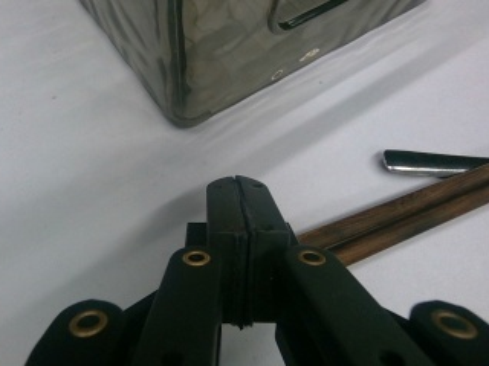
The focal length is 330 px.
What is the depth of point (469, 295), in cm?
11.0
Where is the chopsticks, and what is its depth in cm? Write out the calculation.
Location: (414, 206)
Endpoints: (412, 192), (426, 229)
Size in the image = √((426 − 412)² + (229 − 192)²) = 40 px
Physical size ≈ 1.4 cm
Depth = focal length × physical size ÷ size in the image = 330 × 1.4 ÷ 40 = 11.5 cm
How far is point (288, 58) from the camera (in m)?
0.130
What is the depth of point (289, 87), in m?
0.141
